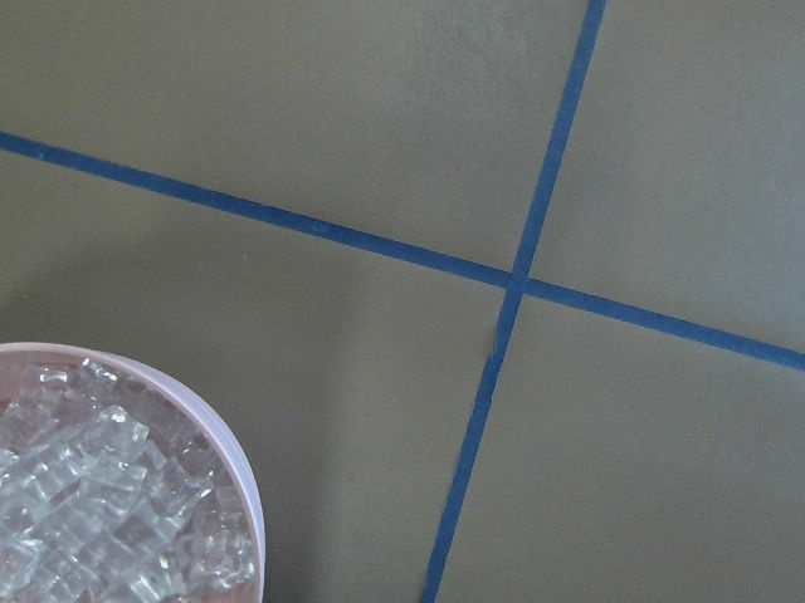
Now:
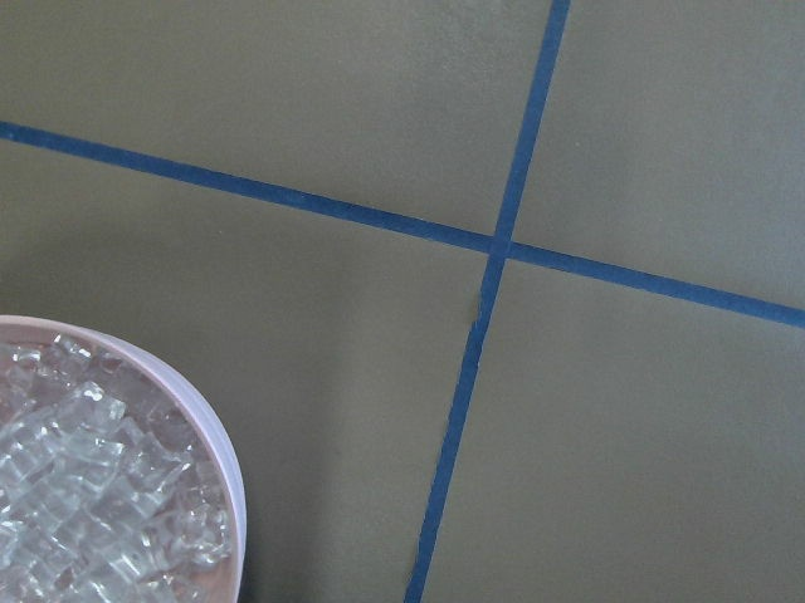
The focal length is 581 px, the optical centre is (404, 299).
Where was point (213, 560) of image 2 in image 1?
[229, 585]
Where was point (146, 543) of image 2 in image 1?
[164, 565]
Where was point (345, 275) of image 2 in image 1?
[364, 305]
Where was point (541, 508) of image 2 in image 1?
[548, 539]
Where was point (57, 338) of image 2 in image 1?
[85, 361]
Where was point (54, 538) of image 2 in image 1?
[75, 558]
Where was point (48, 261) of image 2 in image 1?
[73, 281]
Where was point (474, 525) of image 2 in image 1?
[482, 554]
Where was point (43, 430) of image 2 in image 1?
[67, 451]
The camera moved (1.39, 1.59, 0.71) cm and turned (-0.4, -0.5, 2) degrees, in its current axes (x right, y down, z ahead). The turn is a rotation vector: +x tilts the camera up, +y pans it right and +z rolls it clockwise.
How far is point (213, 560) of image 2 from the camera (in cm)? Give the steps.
Match in image 1: (229, 585)
Lens distortion: small
With the camera's turn undone = (229, 585) rotated by (0.4, 0.5, -2) degrees = (245, 585)
Parallax in x = 245 - 213 = 32 px
Pixels from centre = 245 - 404 = -159 px
Depth = (focal length * move right - pixels from centre * move ahead) / parallax = (581 * 1.39 - (-159) * 0.71) / 32 = (807.59 - (-112.89)) / 32 = 920.48 / 32 = 28.8 cm
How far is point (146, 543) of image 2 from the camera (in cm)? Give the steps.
Match in image 1: (164, 565)
Lens distortion: small
With the camera's turn undone = (164, 565) rotated by (0.4, 0.5, -2) degrees = (180, 567)
Parallax in x = 180 - 146 = 34 px
Pixels from centre = 180 - 404 = -224 px
Depth = (focal length * move right - pixels from centre * move ahead) / parallax = (581 * 1.39 - (-224) * 0.71) / 34 = (807.59 - (-159.04)) / 34 = 966.63 / 34 = 28.4 cm
